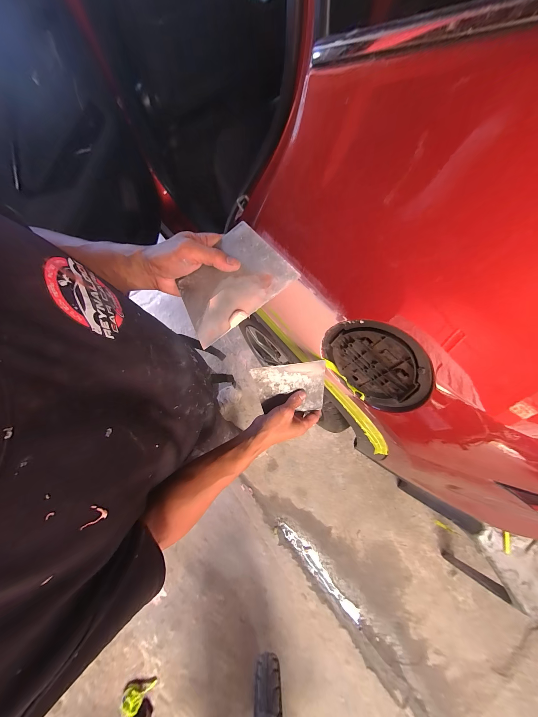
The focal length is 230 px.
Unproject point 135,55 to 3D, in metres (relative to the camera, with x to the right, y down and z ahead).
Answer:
(-0.531, -1.200, 0.909)

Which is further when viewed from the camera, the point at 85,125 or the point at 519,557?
the point at 519,557

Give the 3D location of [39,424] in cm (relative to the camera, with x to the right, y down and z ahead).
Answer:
(-15.9, 4.6, 15.8)

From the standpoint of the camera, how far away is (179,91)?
1.021m

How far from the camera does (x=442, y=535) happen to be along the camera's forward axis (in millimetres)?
1164

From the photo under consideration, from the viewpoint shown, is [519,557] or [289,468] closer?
[519,557]

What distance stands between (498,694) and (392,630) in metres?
0.488

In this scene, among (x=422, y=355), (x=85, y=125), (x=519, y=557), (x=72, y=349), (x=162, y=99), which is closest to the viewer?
(x=72, y=349)

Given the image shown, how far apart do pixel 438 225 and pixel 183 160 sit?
133.5 cm

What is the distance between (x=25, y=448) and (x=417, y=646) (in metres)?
1.776

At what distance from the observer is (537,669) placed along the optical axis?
1034 mm

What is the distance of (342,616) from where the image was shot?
3.610ft

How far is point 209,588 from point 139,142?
221.7 cm

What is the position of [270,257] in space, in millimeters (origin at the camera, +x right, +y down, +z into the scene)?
(1, -118, 268)

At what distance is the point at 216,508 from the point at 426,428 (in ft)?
3.531

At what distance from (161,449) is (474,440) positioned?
0.617 meters

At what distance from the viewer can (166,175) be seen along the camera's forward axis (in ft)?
4.265

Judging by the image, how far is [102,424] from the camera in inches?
7.87

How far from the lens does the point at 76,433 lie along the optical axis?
17.9 cm

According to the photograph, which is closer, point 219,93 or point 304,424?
point 304,424

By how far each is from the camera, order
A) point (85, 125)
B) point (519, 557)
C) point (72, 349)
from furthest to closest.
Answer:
point (519, 557) > point (85, 125) > point (72, 349)

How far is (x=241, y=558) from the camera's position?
1.139 meters

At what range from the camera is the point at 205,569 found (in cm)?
110.9
